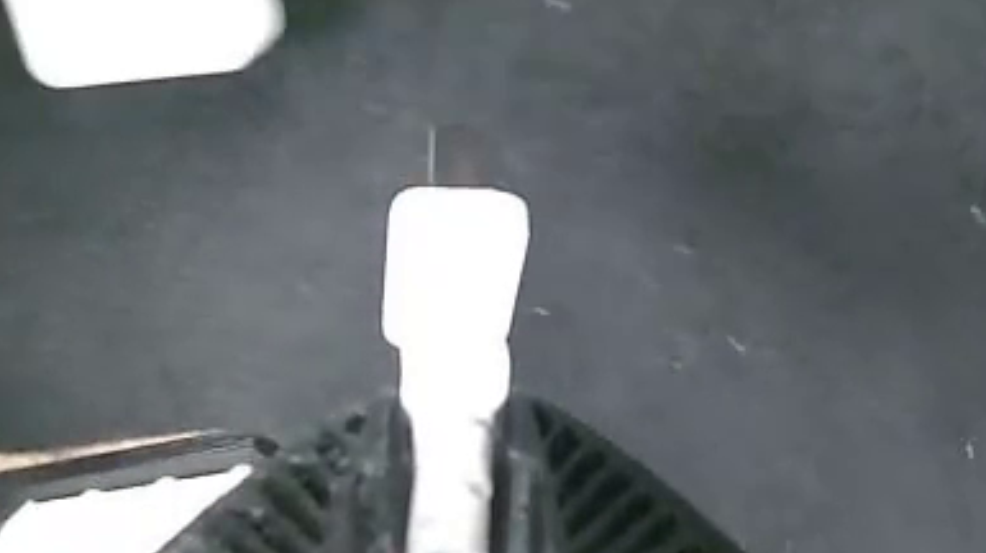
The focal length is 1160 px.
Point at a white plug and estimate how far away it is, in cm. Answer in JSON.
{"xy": [446, 300], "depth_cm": 12.8}
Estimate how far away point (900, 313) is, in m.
0.186
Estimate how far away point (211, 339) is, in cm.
19.7
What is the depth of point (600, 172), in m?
0.177
